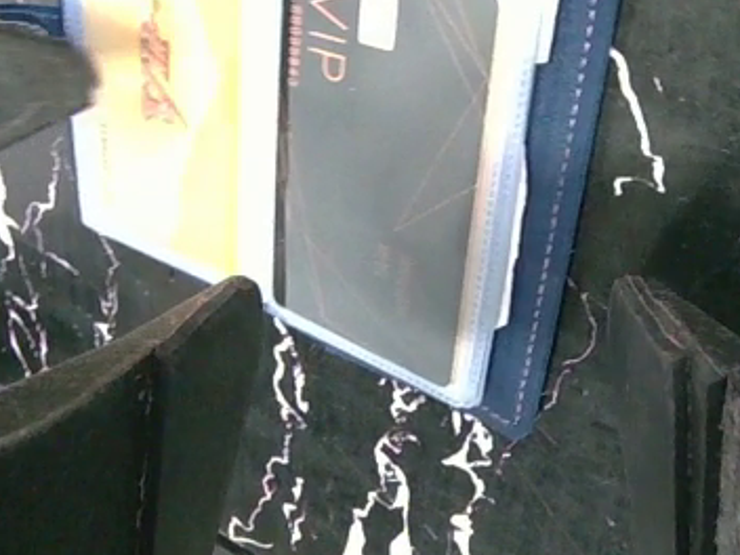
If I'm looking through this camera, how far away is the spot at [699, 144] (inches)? I'd estimate 5.5 inches.
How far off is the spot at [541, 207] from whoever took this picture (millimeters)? Estimated at 159 millimeters.
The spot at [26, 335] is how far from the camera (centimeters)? 32.1 centimeters.
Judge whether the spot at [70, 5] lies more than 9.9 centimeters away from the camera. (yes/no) yes
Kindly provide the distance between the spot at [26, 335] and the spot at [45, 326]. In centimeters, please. I'd say 1.6 centimeters.
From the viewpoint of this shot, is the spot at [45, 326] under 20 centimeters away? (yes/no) no
